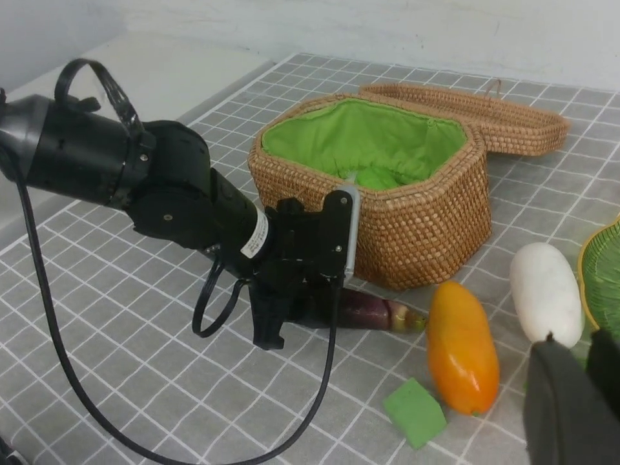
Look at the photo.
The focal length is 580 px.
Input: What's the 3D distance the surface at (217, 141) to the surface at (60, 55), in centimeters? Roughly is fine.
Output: 82 cm
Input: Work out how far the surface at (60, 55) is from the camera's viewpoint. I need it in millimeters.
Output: 1569 mm
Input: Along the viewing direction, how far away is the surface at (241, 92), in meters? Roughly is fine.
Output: 1.12 m
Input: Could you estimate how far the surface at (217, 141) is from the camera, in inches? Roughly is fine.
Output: 39 in
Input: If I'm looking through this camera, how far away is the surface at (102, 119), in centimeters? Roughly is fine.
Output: 39 cm
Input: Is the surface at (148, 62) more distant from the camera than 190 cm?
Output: no
